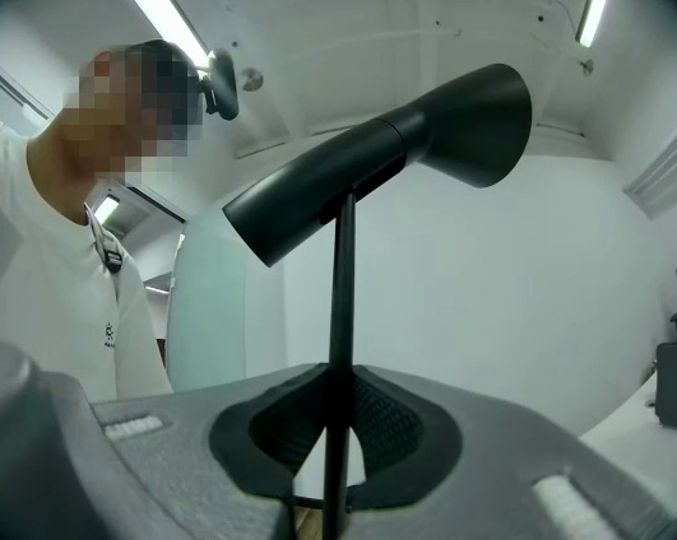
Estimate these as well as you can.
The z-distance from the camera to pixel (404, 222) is 1150 millimetres.
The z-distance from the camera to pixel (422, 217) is 1133 millimetres.
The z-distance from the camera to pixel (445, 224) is 1083 millimetres.
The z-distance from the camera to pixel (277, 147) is 2219 millimetres.
